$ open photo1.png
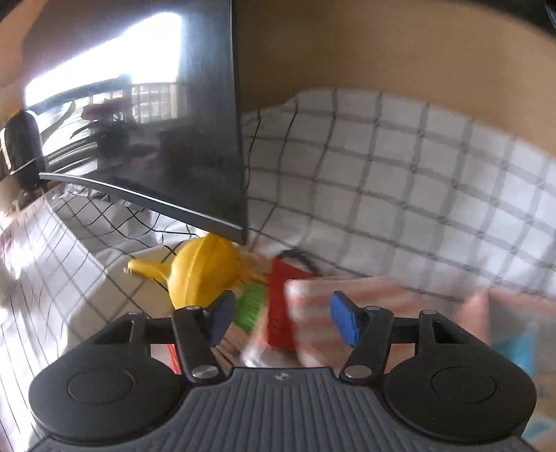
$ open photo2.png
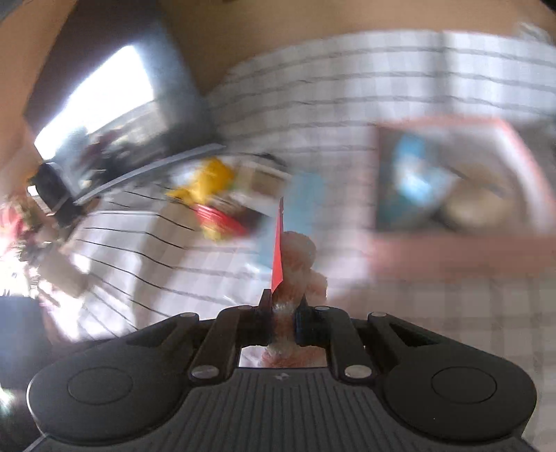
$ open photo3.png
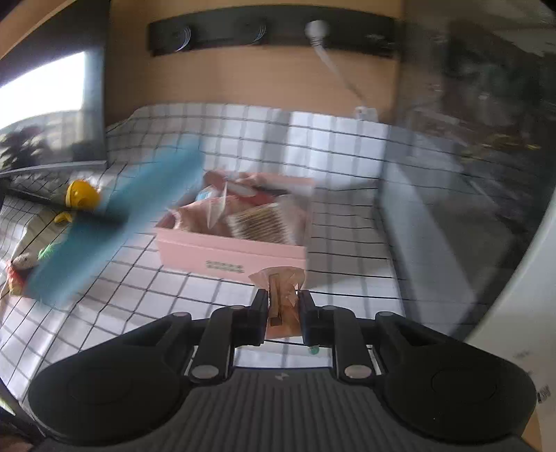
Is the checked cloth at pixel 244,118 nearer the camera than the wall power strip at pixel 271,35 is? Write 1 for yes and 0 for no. 0
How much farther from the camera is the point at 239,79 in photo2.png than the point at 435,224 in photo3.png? 18 cm
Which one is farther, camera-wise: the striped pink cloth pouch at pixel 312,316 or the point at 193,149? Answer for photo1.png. the point at 193,149
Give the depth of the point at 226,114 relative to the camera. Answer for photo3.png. approximately 48 cm
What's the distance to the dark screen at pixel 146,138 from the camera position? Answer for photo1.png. approximately 23 cm
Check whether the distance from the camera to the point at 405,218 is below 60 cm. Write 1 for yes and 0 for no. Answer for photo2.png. 1
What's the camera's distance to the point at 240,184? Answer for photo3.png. approximately 39 cm
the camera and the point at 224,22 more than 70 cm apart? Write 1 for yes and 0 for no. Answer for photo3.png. 0
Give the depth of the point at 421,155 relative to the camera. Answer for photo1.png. approximately 23 cm
